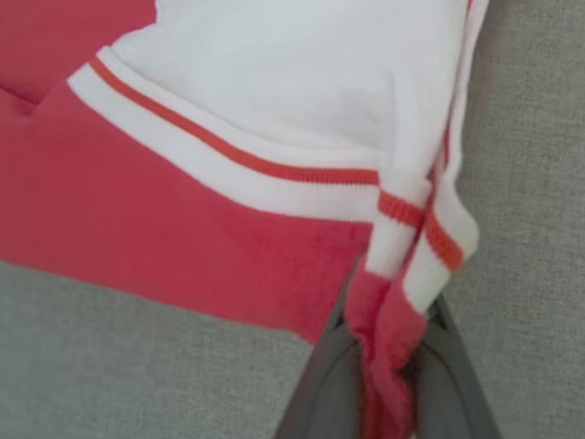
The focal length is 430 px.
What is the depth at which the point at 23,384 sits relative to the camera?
0.635 ft

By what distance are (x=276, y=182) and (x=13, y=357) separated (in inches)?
5.37

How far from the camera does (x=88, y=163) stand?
16.2cm

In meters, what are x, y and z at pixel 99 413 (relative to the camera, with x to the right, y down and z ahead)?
(-0.070, 0.071, 0.180)

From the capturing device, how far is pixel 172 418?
17.0 cm

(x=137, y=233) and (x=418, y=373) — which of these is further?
(x=137, y=233)

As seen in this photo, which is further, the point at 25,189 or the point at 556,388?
the point at 25,189

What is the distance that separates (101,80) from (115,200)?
0.132 feet

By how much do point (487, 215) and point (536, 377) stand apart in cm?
5.4

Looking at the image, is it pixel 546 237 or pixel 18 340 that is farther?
pixel 18 340

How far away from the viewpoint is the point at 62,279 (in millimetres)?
190

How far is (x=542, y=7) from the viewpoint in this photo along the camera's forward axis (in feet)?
0.451

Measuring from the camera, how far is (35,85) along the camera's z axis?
7.25 inches

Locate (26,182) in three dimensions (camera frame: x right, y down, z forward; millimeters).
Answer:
(-91, -13, 172)

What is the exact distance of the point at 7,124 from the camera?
0.572ft

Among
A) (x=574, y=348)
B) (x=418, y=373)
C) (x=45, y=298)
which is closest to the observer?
(x=418, y=373)

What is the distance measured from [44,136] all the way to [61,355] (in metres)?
0.083

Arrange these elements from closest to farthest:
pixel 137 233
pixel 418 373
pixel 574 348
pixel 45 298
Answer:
1. pixel 418 373
2. pixel 574 348
3. pixel 137 233
4. pixel 45 298

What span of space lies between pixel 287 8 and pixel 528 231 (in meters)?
0.106

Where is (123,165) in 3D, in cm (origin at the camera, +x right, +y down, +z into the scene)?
(-5.4, -1.8, 15.7)

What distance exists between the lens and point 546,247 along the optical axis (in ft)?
0.421

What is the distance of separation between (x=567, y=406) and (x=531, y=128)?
0.301ft

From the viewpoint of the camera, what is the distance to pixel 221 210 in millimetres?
143
